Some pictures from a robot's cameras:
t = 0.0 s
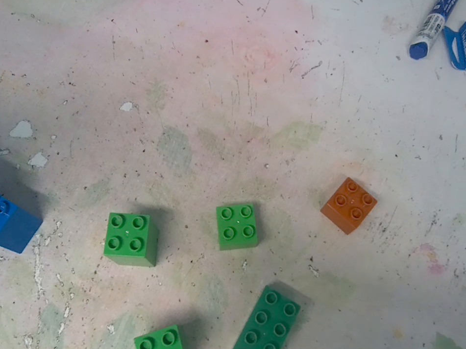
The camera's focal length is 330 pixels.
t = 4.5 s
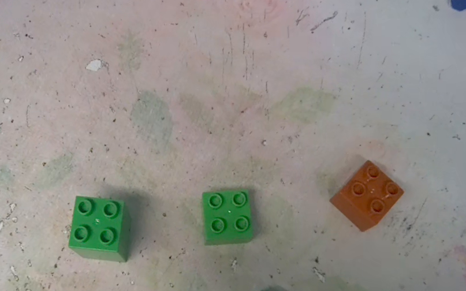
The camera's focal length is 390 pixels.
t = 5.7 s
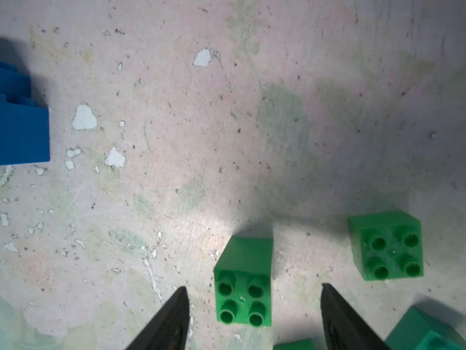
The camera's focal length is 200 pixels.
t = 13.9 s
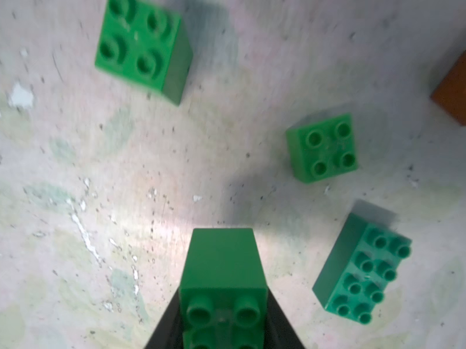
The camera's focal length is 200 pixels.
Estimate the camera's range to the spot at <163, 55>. 0.091 m
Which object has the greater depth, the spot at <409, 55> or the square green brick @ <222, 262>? The spot at <409, 55>
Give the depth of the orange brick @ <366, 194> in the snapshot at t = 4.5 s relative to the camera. 0.280 m
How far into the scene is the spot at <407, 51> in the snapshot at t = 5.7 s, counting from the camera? 0.103 m
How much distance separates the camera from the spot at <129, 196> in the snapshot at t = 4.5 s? 0.278 m
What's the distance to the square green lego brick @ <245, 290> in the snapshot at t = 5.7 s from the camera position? 0.107 m
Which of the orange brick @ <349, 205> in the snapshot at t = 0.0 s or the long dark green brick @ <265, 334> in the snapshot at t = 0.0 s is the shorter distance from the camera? The long dark green brick
